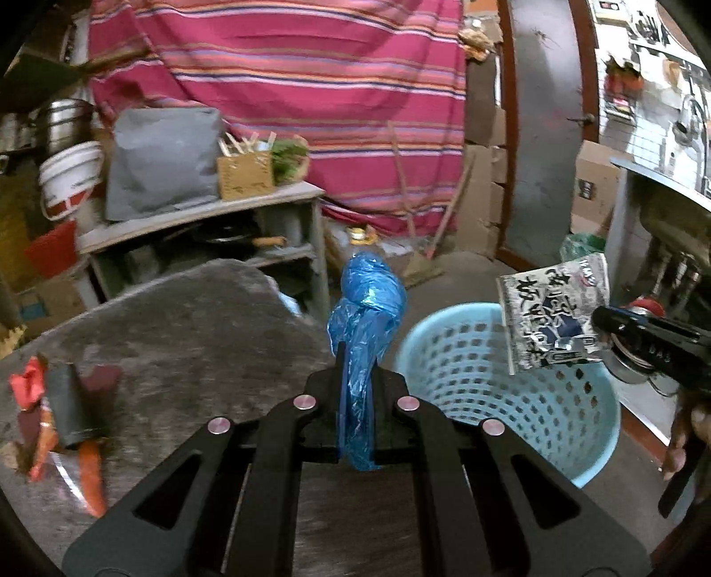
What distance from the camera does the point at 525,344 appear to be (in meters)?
0.21

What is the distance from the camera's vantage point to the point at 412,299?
1.24 meters

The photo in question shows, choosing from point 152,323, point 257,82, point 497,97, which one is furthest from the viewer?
point 497,97

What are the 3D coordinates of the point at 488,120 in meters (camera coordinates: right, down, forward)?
(0.778, -0.955, 1.268)

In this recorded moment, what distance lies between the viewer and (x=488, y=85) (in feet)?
3.80

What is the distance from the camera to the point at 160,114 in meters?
0.55

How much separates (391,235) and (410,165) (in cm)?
38.5

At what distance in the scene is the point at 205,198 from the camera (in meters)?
0.70

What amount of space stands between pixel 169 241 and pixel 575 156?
70.12 inches

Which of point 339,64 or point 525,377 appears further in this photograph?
point 339,64

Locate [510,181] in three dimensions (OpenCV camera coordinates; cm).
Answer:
(88.8, -58.3, 131.3)

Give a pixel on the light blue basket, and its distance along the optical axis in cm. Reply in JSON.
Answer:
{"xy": [511, 381], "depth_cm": 33.3}

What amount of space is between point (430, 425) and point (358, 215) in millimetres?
1291

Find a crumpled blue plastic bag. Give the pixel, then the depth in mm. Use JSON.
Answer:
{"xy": [367, 306], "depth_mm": 142}

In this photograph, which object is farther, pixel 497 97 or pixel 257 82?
pixel 497 97

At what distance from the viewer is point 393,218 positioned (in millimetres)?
1380

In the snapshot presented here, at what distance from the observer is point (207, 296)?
35.6 cm

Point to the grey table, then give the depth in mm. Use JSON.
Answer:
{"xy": [178, 328], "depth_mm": 297}

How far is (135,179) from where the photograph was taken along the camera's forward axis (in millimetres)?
599

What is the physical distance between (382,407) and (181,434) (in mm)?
206

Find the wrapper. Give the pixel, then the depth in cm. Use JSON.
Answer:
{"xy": [553, 318], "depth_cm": 19.9}
